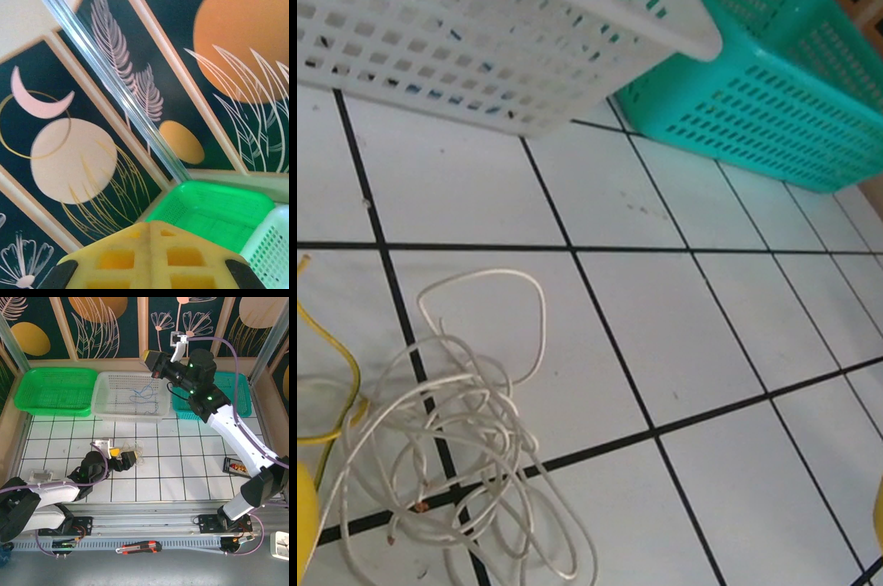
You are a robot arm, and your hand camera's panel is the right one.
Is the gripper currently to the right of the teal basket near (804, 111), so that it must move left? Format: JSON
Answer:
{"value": false}
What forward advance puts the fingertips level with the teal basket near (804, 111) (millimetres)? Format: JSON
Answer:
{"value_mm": 344}
